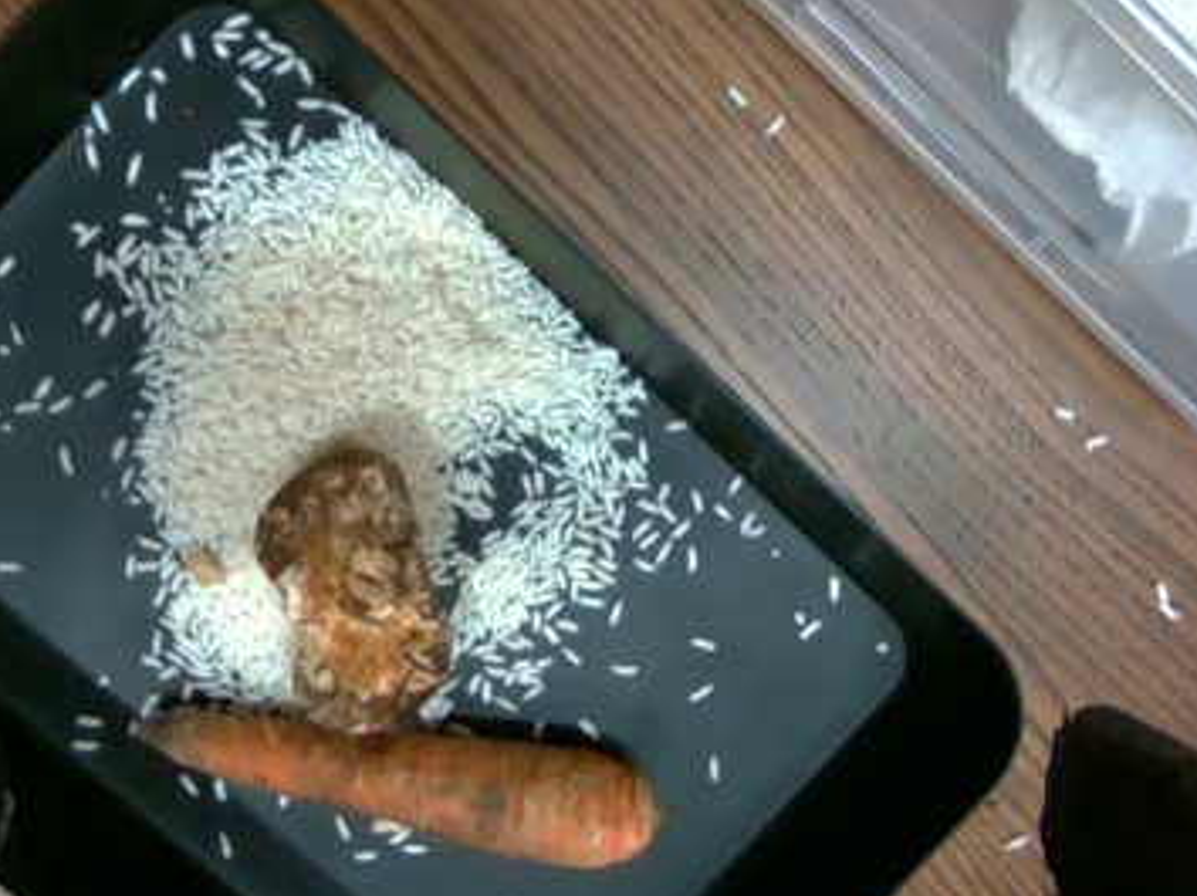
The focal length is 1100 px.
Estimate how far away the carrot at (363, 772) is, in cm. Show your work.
Actual size ≈ 12.9 cm
Endpoints: (139, 735), (656, 821)
Apparent size = √((656 - 139)² + (821 - 735)²) = 524 px
Depth = focal length · actual size / apparent size = 1100 · 12.9 / 524 = 27.1 cm
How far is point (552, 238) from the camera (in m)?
0.266
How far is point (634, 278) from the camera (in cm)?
27.6
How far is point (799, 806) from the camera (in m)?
0.286
